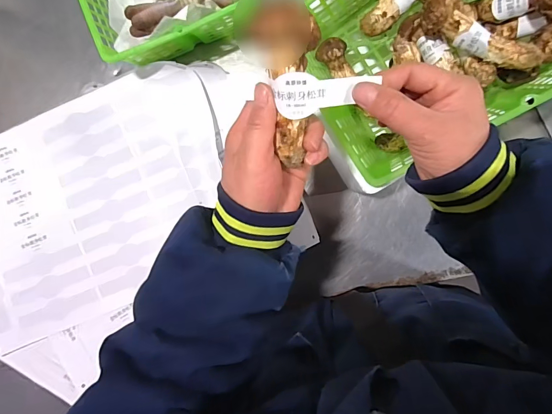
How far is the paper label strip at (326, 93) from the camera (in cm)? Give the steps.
Opposite edges: (271, 83), (381, 83)
True size ≈ 7.9 cm
Apparent size = 381 − 271 = 110 px
Focal length ≈ 360 px
Distance from the camera = focal length × true size / apparent size = 360 × 7.9 / 110 = 25.9 cm
